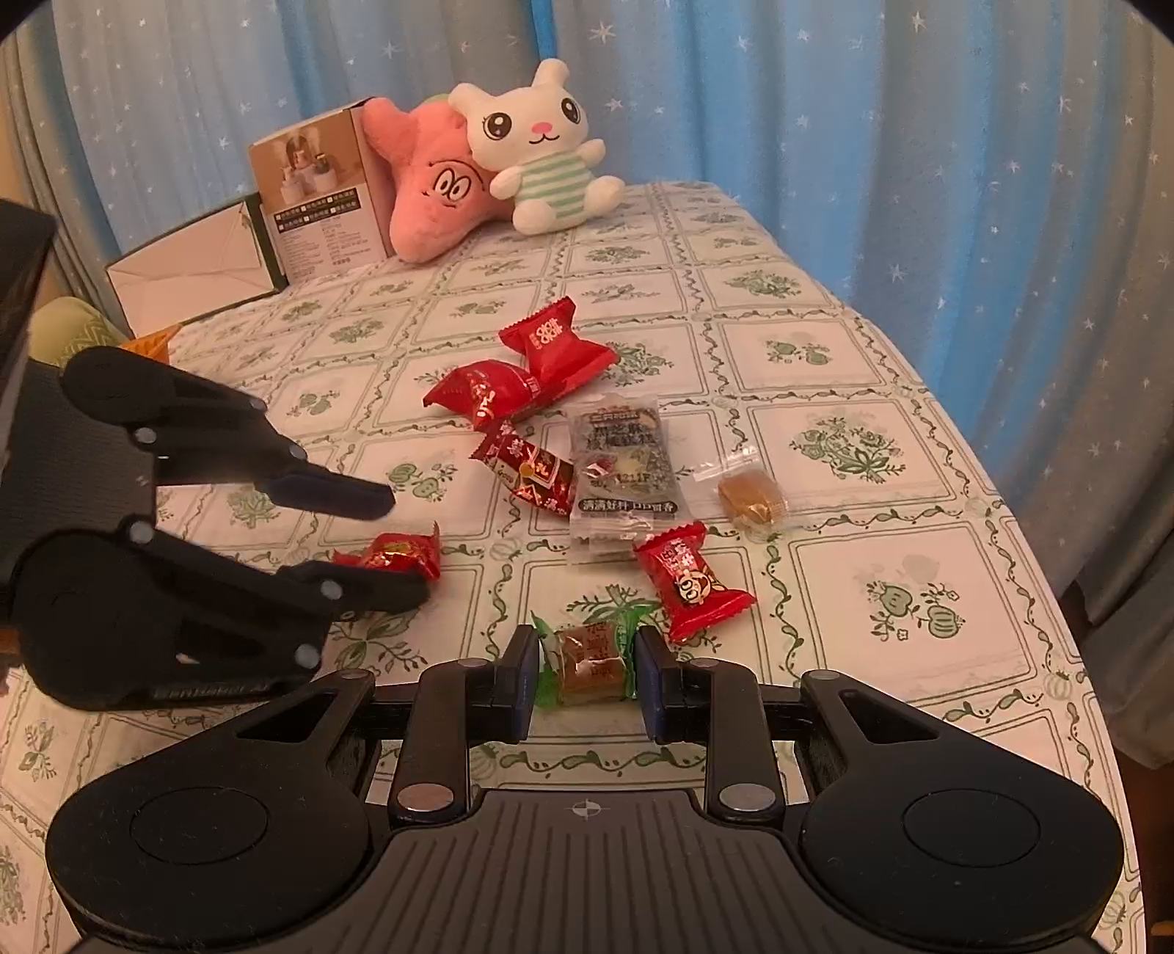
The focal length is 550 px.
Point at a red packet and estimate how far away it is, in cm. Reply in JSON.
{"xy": [695, 601], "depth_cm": 17.3}
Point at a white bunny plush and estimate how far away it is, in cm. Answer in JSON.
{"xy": [527, 133], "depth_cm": 41.9}
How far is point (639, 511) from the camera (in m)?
0.197
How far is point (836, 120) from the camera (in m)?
0.530
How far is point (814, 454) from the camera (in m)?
0.232
